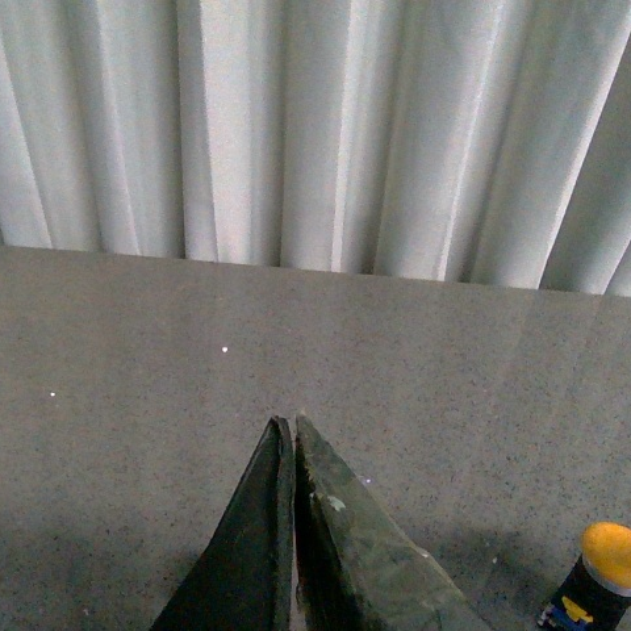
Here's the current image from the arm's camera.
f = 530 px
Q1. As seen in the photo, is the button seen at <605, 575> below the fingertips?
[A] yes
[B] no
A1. [A]

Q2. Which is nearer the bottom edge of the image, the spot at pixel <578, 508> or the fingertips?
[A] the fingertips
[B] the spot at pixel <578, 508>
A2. [B]

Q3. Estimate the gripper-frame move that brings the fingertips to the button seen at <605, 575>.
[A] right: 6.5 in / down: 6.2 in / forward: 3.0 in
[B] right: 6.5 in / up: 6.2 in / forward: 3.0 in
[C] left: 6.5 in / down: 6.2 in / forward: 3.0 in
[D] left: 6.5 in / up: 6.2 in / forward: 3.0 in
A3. [A]

